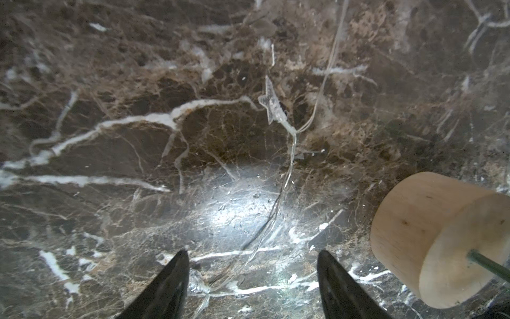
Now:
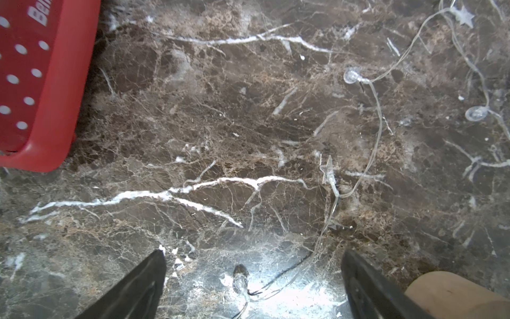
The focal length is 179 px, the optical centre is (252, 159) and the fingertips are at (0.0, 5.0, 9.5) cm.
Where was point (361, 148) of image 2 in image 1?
[336, 22]
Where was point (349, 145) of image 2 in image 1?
[317, 20]
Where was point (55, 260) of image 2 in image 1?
out of view
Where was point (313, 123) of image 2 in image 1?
out of view
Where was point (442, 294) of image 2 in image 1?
[421, 202]
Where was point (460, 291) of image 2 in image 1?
[441, 194]
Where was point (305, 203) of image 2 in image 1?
[258, 133]
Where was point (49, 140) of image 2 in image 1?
out of view
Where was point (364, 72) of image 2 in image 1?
out of view
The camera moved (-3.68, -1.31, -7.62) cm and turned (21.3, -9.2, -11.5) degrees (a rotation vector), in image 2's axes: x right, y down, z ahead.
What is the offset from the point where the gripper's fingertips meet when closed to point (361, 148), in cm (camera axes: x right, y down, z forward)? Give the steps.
Same point in image 1: (336, 22)
Lens distortion: small, but non-square pixels can throw off triangulation
Depth by eye ~ 21.3 cm
Right of the camera = (x - centre x) * depth / focal length = (361 - 252) * 21.3 / 179 = 13.0 cm
Down from the camera = (y - centre y) * depth / focal length = (148 - 159) * 21.3 / 179 = -1.3 cm
Offset = (right, down, depth) - fingertips = (13.0, -1.3, 21.3) - (0.0, 5.0, 9.5) = (13.0, -6.3, 11.8) cm
Would the fingertips close on that exact spot? no
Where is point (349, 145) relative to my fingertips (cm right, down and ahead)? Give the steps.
Same point in image 1: (317, 20)
Lens distortion: small, but non-square pixels can throw off triangulation
Depth by eye ~ 21.2 cm
Right of the camera ~ 11.5 cm
Down from the camera ~ -1.5 cm
Offset = (right, down, depth) - fingertips = (11.5, -1.5, 21.2) - (0.0, 5.0, 9.5) = (11.5, -6.5, 11.7) cm
Would the fingertips close on that exact spot? no
